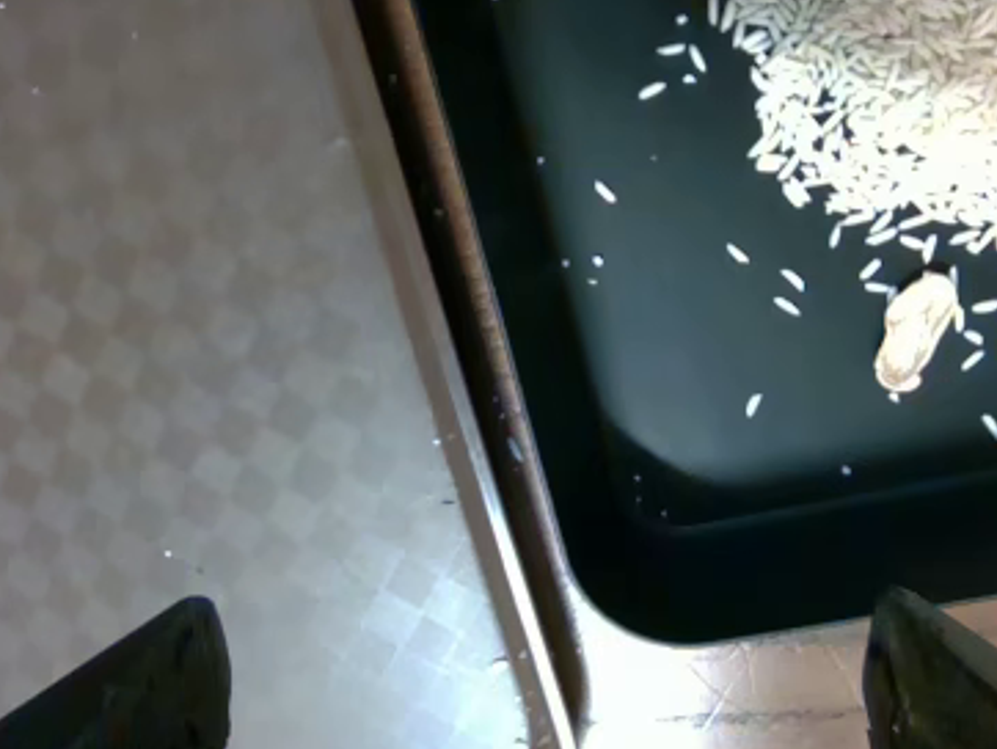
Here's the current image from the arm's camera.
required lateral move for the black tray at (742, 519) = right
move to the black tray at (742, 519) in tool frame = right: 0.053 m, then down: 0.061 m, then forward: 0.114 m
